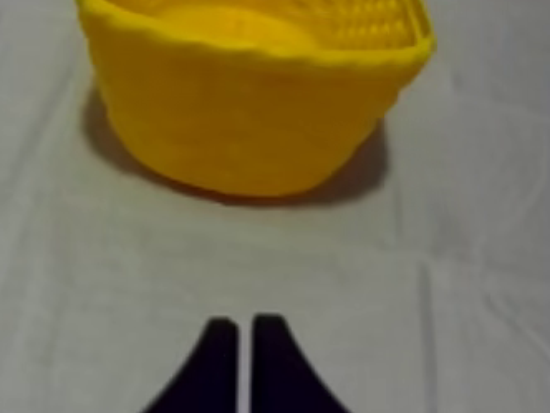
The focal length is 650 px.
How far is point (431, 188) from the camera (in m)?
0.371
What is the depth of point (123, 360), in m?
0.266
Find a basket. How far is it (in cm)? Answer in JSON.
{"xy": [254, 12], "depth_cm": 44.3}
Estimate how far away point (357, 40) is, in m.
0.399
